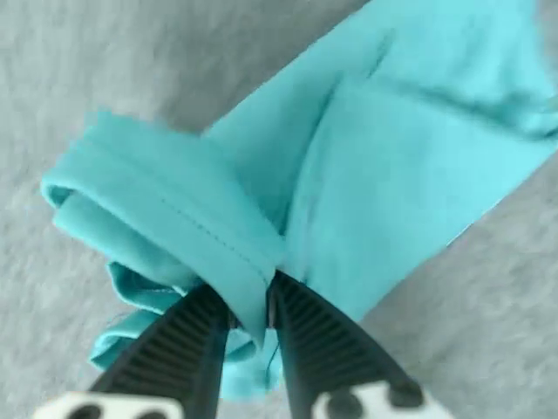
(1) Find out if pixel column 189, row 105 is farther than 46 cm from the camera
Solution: No.
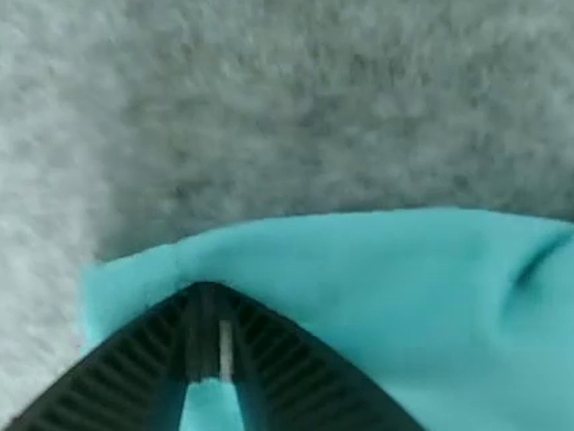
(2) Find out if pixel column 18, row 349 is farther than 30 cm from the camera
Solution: No.
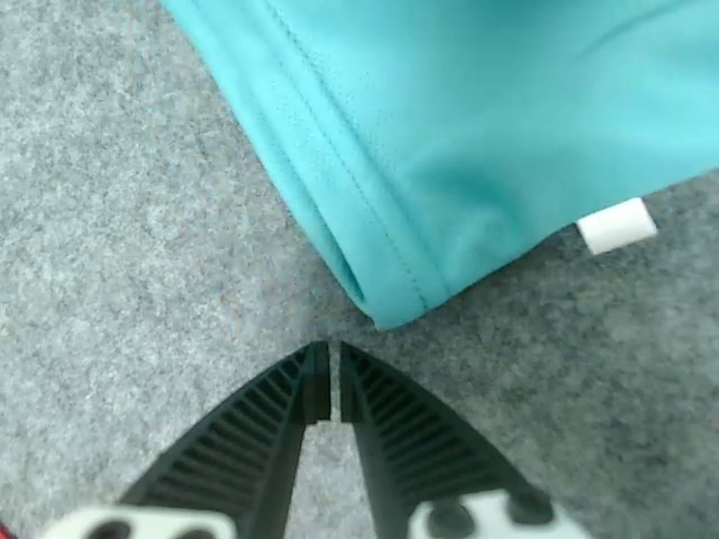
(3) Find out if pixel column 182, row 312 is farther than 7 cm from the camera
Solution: Yes.
